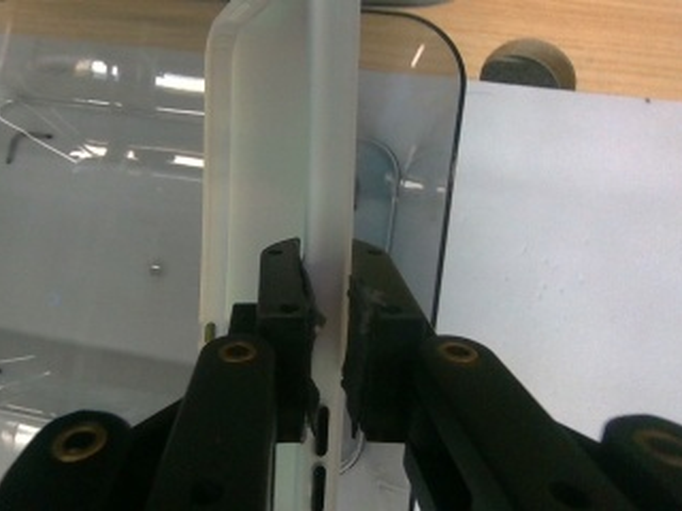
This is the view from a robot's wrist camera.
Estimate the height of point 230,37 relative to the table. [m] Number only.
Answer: 0.065
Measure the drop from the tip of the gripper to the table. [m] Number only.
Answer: 0.114
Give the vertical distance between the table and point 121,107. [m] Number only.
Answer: 0.000
